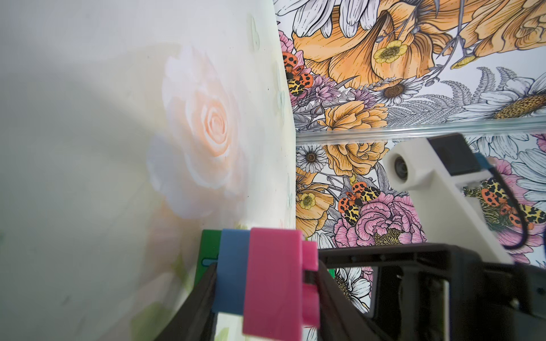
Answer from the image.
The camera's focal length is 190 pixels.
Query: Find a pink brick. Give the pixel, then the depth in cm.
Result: <275, 280>, 7 cm
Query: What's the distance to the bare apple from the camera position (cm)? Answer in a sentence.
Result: This image doesn't seem to have a bare apple in it.
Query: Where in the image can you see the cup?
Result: I can't tell, because I don't see any cup.
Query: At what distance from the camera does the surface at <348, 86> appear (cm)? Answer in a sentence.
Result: From the viewpoint of this photo, the surface at <348, 86> is 54 cm away.
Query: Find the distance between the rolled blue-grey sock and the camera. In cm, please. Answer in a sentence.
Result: The camera can't see the rolled blue-grey sock from here.
